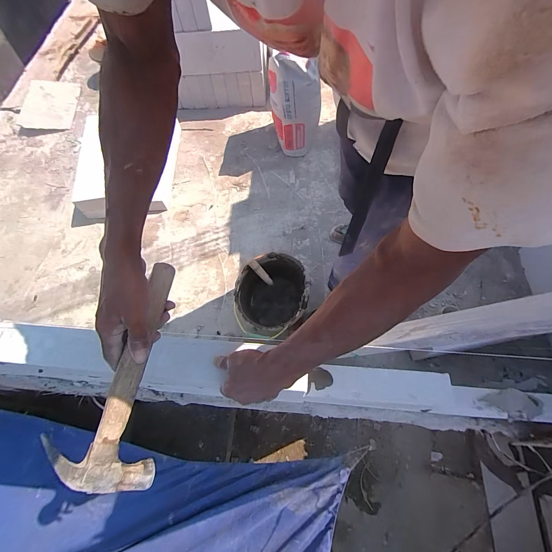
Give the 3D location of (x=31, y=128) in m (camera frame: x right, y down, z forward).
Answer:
(-1.335, -0.803, 1.577)

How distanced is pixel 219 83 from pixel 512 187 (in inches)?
69.94

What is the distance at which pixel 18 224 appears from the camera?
1.36 metres

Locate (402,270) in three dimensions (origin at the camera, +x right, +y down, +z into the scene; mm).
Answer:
(118, -5, 270)

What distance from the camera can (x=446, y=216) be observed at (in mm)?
193

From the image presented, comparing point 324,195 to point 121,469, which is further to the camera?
point 324,195

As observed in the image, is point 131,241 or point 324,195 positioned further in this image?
point 324,195

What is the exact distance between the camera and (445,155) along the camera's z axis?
0.558 feet

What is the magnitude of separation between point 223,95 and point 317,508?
2.65m

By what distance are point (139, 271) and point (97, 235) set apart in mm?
1192

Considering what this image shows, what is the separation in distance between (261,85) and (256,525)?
9.323ft

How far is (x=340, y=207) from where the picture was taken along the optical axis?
4.441ft

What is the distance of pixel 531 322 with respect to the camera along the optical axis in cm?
35.2

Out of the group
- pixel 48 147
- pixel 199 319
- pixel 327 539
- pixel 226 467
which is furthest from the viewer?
pixel 226 467

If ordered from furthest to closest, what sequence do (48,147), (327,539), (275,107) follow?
1. (327,539)
2. (48,147)
3. (275,107)

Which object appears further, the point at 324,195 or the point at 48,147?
the point at 48,147

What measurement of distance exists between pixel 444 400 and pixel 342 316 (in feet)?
1.66

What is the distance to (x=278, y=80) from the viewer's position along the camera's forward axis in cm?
117.2

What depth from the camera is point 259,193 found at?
1.42m

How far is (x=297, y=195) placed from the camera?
1.39 metres

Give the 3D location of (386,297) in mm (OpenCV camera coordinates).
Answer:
(106, 20, 276)

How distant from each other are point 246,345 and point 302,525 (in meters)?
2.11

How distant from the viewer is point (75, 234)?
4.437ft
